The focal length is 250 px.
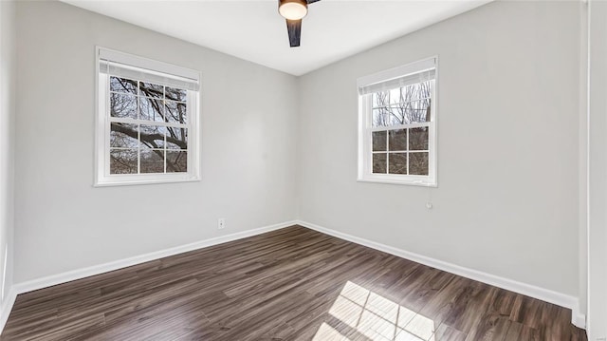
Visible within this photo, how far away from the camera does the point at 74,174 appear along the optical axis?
2.36 metres

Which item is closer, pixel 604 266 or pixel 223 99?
pixel 604 266

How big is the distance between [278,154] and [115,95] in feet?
7.31

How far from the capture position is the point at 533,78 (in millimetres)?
2041

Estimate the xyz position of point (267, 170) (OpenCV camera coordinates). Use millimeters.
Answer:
(-571, 0, 3965)

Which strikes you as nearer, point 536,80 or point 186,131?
point 536,80

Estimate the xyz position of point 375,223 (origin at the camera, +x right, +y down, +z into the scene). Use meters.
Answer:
(0.93, 0.69, 3.21)

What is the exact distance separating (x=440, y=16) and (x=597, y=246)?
2.31m

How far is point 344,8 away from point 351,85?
1.21 m

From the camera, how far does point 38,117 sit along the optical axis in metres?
2.18

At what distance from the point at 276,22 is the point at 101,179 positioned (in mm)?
2451

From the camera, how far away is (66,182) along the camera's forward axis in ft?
7.62

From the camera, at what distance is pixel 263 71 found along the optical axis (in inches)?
151

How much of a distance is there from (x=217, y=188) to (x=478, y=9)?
347 centimetres

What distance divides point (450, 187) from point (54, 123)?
12.6ft

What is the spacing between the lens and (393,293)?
2.15 m

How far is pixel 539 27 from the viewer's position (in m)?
2.01

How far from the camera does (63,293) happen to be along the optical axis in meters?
2.12

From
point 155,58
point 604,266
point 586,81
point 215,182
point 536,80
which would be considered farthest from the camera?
point 215,182

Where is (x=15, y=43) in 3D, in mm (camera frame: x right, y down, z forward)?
(-2404, -1061, 2062)

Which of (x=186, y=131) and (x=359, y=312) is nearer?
(x=359, y=312)

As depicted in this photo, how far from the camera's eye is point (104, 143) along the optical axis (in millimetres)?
2555

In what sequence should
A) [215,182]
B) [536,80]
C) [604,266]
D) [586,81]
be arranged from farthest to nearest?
[215,182]
[536,80]
[586,81]
[604,266]
